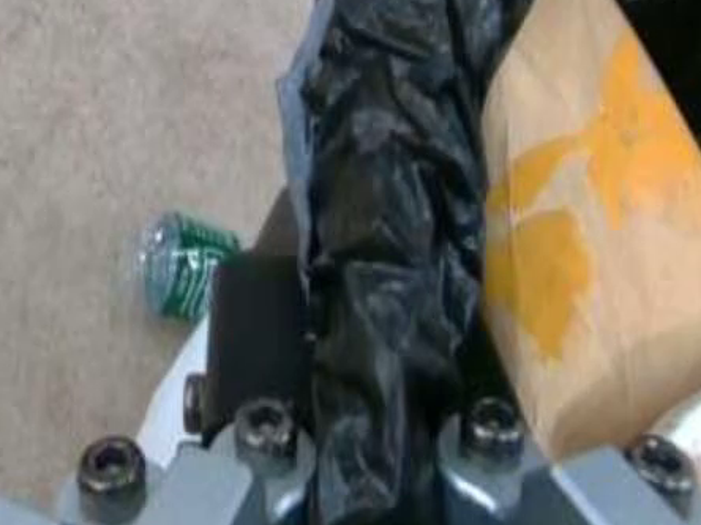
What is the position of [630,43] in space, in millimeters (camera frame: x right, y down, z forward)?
(54, -32, 156)

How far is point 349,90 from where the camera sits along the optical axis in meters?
0.098

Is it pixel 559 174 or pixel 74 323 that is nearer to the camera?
pixel 559 174

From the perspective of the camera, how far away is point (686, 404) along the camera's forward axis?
0.135 metres

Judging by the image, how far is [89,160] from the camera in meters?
0.615

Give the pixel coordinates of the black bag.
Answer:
(386,148)

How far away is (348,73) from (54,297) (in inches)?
19.68

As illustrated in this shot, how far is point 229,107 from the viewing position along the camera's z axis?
72.8 centimetres

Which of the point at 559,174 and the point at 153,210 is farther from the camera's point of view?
the point at 153,210

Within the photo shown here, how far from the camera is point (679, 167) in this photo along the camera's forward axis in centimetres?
15.6

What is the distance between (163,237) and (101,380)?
0.293 feet

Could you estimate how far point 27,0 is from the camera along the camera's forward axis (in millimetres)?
653

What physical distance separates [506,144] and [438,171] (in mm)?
37

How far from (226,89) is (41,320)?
275 mm

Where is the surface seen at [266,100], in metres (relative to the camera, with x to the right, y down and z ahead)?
(-0.085, -0.120, 0.756)

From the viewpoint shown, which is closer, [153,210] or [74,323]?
[74,323]

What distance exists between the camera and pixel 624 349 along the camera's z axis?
0.137 metres

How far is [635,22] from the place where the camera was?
0.196 metres
